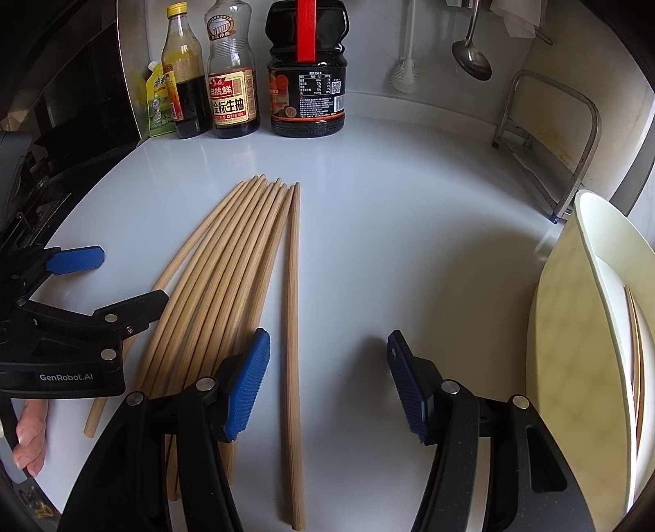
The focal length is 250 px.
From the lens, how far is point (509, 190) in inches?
9.41

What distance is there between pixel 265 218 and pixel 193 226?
64mm

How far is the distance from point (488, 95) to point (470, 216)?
302 mm

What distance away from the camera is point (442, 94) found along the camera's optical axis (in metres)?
0.30

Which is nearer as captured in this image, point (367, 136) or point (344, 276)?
point (344, 276)

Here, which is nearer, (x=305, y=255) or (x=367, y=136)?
(x=305, y=255)

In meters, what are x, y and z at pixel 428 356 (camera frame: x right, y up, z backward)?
(0.053, -0.042, -0.123)

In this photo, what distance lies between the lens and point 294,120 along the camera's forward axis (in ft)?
0.87

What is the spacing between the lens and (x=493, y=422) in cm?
6.0

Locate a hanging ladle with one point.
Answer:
(470, 57)

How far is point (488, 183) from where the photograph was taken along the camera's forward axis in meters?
0.24

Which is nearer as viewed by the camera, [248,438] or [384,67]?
[248,438]

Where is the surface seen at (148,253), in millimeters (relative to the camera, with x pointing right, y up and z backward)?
(-146, 20, -165)

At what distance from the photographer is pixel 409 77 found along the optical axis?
11.06 inches

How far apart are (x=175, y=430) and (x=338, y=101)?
1.131 ft

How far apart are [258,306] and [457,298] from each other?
0.397 ft

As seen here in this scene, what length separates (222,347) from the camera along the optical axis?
0.391ft

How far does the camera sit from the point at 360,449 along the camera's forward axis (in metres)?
0.10
